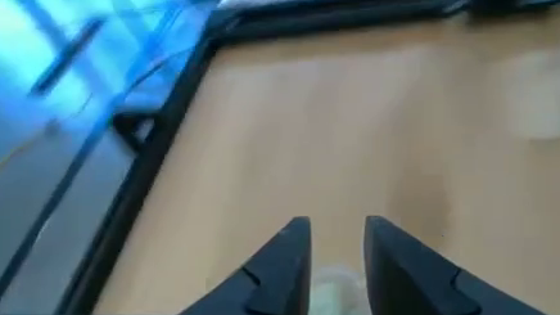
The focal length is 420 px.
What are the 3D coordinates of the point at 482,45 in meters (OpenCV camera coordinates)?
(0.205, -0.113, 0.410)

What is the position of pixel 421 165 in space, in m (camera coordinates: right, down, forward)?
(0.118, 0.006, 0.340)

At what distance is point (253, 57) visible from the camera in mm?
506

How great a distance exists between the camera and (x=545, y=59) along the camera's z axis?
374mm

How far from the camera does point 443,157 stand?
1.108 ft

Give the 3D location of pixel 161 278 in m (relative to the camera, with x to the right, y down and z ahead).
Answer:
(-0.096, 0.098, 0.341)

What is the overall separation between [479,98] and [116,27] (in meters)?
2.358

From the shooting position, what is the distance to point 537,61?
0.376 m

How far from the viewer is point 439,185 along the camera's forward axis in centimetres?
32.2

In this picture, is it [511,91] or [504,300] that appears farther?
[511,91]

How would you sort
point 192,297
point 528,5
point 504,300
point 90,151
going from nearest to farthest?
1. point 504,300
2. point 192,297
3. point 528,5
4. point 90,151

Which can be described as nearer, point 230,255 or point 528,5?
point 230,255

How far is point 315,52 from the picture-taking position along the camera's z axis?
0.478 metres

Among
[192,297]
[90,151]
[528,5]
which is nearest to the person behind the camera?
[192,297]

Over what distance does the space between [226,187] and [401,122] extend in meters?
0.171

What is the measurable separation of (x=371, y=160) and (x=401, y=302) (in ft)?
0.940

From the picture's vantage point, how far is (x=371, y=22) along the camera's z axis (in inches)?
18.78

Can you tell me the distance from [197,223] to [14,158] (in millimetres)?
1834

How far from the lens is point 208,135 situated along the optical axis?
438 millimetres

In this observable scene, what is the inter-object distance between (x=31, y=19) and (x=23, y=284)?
204.5 cm

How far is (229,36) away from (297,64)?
11.1 centimetres

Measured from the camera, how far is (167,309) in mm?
321
